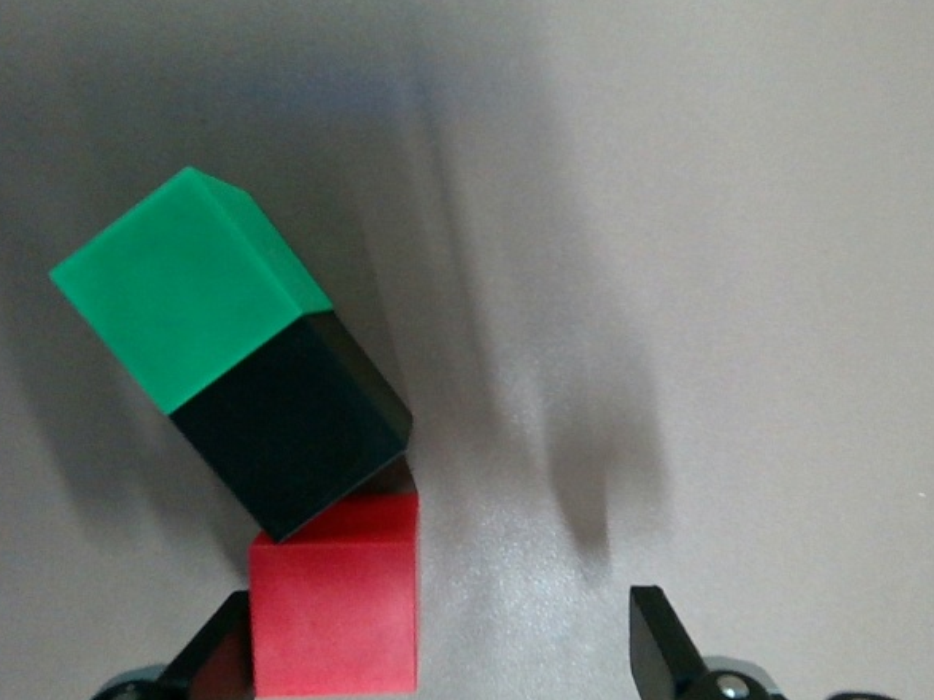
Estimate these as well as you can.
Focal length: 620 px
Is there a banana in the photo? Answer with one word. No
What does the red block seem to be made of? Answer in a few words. Probably smooth plastic
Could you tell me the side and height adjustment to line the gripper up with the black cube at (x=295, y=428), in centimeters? 2.8 cm left / 5.4 cm up.
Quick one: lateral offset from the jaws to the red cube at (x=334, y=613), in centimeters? 2.2 cm left.
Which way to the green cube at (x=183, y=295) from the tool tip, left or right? Left.
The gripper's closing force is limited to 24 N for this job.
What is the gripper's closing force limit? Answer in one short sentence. The closing force limit is 24 N.
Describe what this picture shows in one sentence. Green, black and red cubes sit close together on a plain grey surface, with dark gripper fingers at the bottom edge.
